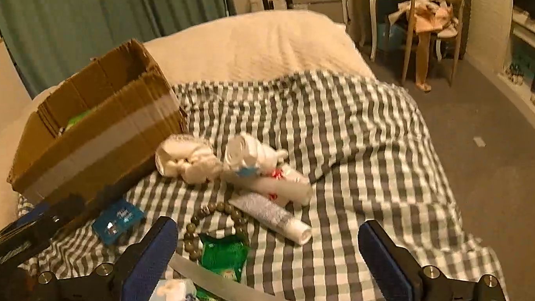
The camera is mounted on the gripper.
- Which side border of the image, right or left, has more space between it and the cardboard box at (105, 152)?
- Right.
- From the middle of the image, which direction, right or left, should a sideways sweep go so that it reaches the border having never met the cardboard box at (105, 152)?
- Right.
